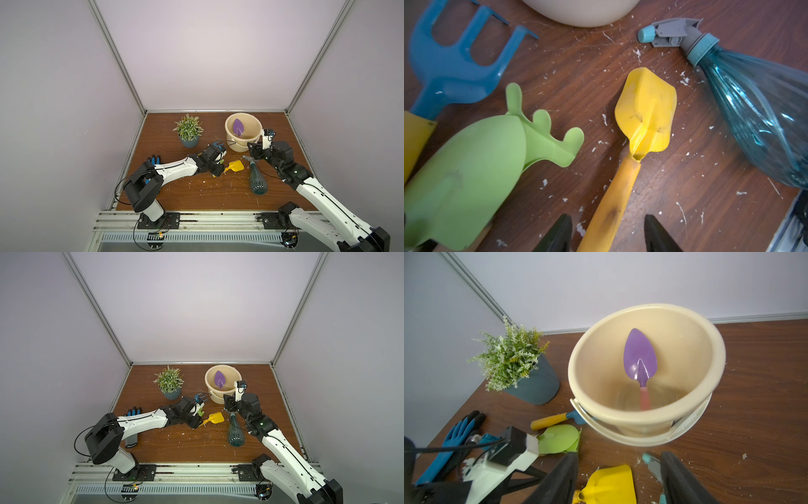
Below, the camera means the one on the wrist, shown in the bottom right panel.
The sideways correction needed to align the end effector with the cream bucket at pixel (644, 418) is 1.3 in right.
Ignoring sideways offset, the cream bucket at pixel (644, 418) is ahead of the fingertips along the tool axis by 2.2 in.
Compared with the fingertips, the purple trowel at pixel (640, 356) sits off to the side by 2.2 in right.
